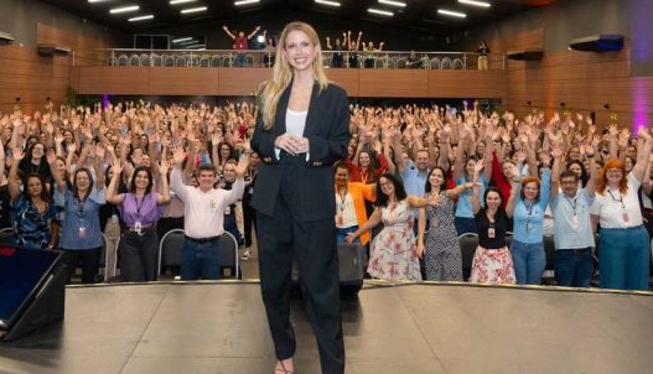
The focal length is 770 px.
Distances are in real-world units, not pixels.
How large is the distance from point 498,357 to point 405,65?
26.5 metres

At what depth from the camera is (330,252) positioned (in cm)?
349

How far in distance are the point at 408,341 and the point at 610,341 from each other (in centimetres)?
110

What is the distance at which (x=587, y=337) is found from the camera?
14.4ft

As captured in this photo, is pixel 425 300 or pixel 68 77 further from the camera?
pixel 68 77

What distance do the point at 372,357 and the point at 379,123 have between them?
31.9 ft

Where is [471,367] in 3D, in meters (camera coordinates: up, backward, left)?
(-0.88, -3.87, -0.71)

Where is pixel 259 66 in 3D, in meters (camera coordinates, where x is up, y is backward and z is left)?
(4.61, -29.13, 2.55)

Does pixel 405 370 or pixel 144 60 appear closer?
pixel 405 370

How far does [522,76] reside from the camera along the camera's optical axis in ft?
92.6

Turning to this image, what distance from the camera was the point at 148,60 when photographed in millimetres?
29450

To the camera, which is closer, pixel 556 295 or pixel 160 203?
pixel 556 295

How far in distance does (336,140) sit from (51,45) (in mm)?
24082

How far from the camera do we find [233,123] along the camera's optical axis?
54.0ft

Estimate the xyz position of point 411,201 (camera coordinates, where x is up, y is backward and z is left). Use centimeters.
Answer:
(-13, -709, -77)

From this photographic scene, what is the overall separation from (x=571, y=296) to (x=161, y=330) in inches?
109

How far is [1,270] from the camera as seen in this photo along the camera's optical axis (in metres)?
4.32

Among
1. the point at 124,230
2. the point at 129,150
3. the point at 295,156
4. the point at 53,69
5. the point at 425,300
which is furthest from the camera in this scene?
the point at 53,69

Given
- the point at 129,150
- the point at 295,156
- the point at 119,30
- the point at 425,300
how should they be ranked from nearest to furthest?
the point at 295,156, the point at 425,300, the point at 129,150, the point at 119,30

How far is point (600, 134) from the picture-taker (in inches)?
835

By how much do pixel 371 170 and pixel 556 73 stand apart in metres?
17.6

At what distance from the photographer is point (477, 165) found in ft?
24.3

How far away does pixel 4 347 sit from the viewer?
3.89 meters
